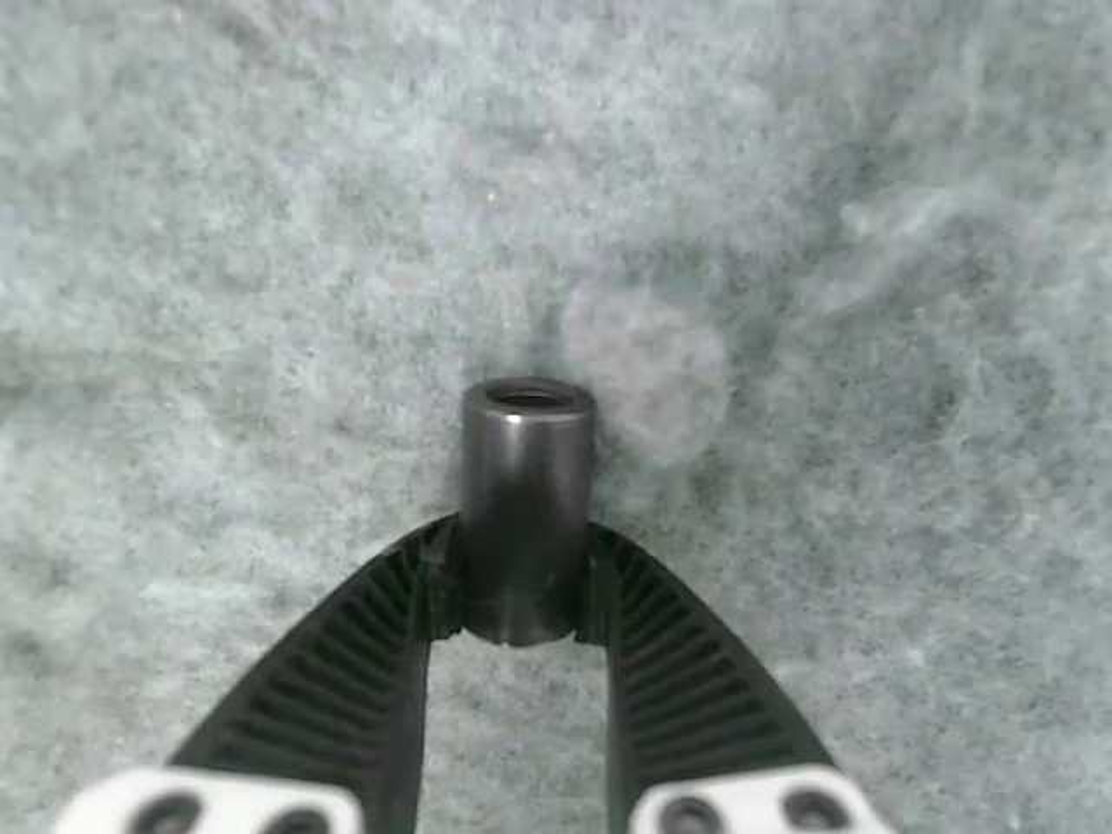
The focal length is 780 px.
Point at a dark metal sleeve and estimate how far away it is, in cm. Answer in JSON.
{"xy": [527, 426], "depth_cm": 10.7}
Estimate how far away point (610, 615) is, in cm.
10.6
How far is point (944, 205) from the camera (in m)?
0.124
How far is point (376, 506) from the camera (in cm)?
12.9
